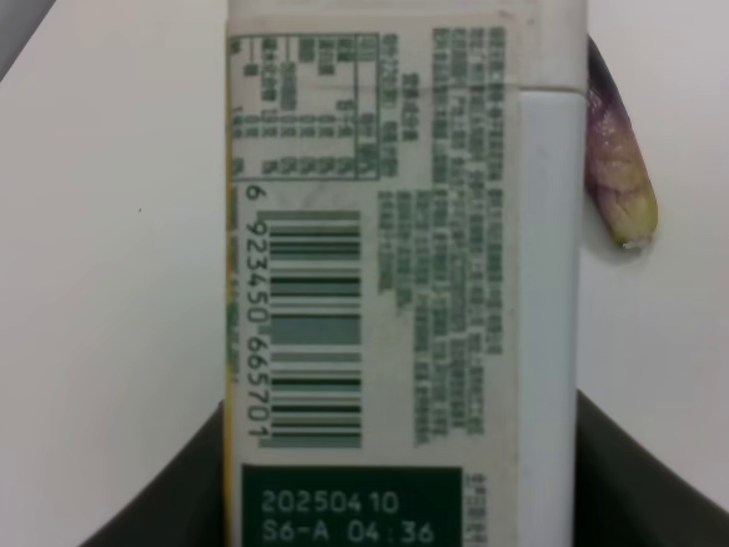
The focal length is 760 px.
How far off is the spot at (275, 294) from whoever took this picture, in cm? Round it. around 8 cm
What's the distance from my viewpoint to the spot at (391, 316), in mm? around 82 mm
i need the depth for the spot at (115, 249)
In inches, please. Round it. around 17 in
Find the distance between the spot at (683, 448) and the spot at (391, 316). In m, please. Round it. around 0.30 m
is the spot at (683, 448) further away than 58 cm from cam nope
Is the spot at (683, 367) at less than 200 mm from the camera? nope
